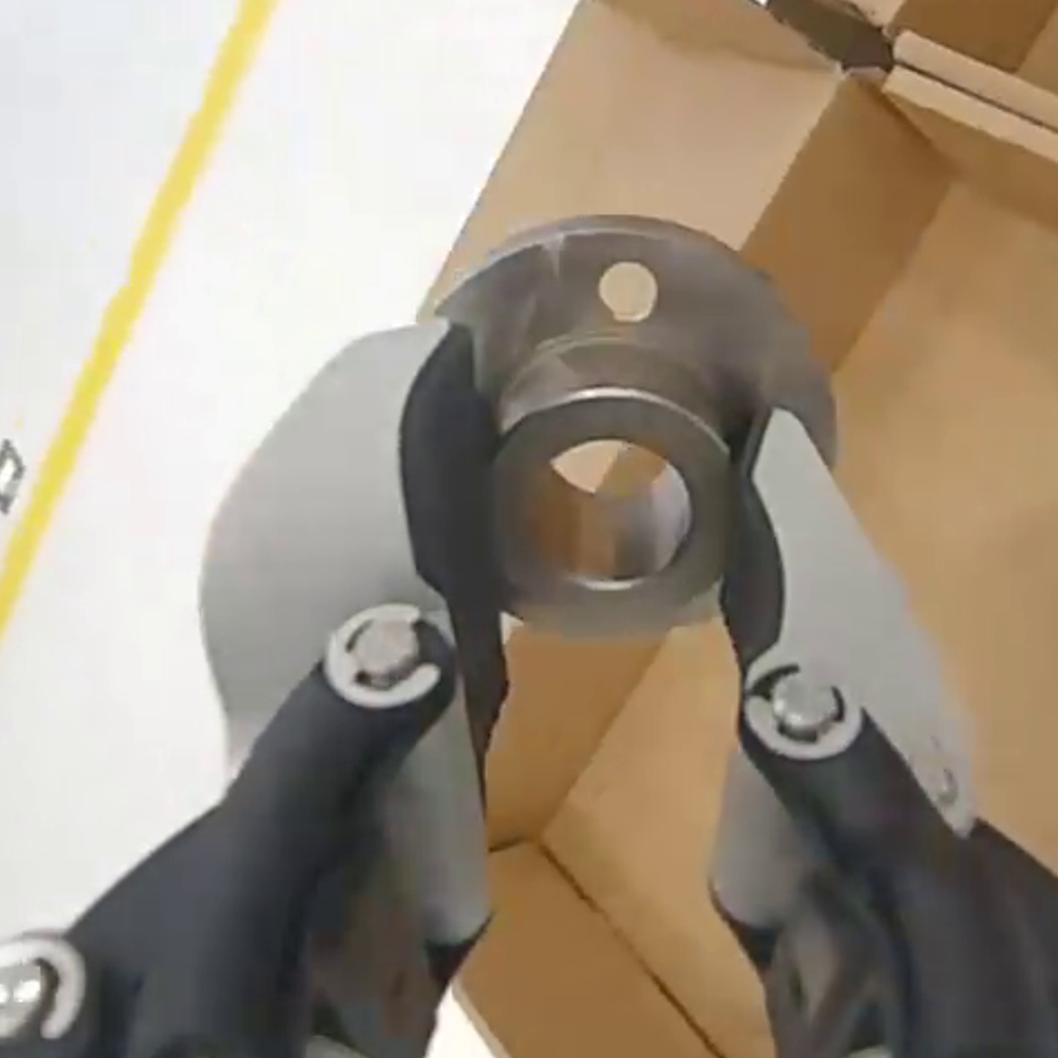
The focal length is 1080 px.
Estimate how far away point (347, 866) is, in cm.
8.1
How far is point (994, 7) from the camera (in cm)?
32.6
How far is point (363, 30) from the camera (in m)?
1.711
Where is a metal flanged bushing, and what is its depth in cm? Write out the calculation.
Pixel: (625, 352)
Endpoints: (603, 216), (696, 615)
Apparent size = √((696 − 603)² + (615 − 216)²) = 410 px
True size ≈ 4.8 cm
Distance from the camera = focal length × true size / apparent size = 1080 × 4.8 / 410 = 12.6 cm
